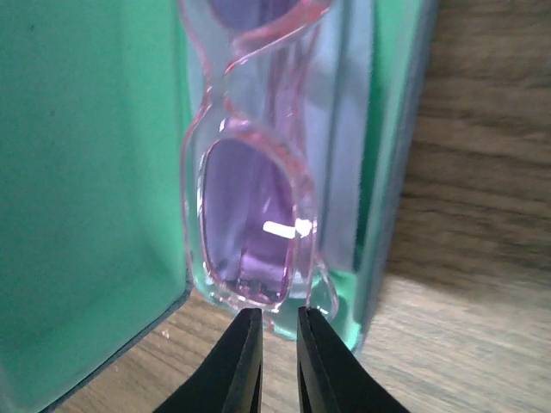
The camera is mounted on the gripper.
Prompt: Can you tell how far the pink translucent sunglasses at x=250, y=224 is from the camera? Roughly is fine.
Response: 111 mm.

Prompt: Camera distance of point x=287, y=346? Roughly is fine.
Response: 137 mm.

Prompt: From the camera, how far is the pale blue strip at x=344, y=129? Roughly is fine.
Response: 93 mm.

Prompt: depth from camera for point x=238, y=29
Roughly is fine.
Response: 94 mm.

Prompt: Quick sanity check: point x=436, y=198 more than 60 mm out from the camera? Answer yes or no.
Response: Yes.

Prompt: At what distance from the camera does point x=396, y=363 appear? Roughly is fine.
Response: 114 mm.

Prompt: Does the gap between the lens and point x=63, y=62 exceed 120 mm? Answer yes or no.
Response: No.

Prompt: Estimate how far from the lens point x=426, y=271 is. Roughly is fine.
Response: 100 mm.

